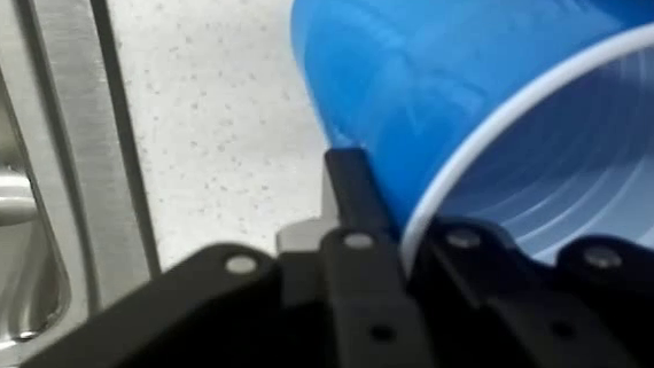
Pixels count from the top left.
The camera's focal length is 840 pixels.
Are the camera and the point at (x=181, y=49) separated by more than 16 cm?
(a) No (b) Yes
b
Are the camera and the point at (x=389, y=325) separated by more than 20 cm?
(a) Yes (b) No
b
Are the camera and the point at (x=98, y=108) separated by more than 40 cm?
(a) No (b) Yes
a
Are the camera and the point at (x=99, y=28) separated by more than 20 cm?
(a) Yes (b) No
a
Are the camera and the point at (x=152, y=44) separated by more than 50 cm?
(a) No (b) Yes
a
